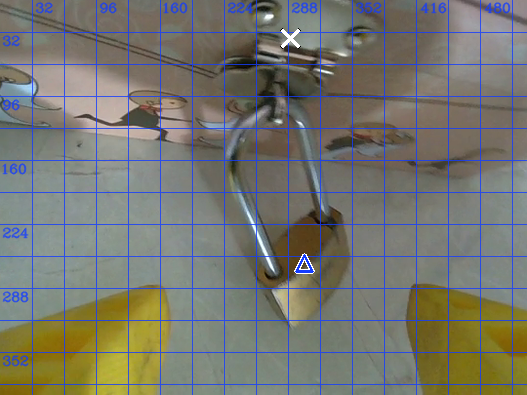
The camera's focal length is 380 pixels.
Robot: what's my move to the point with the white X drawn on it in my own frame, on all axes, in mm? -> right: 0 millimeters / up: 63 millimeters / back: 2 millimeters
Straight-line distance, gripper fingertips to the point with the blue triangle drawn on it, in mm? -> 13 millimeters
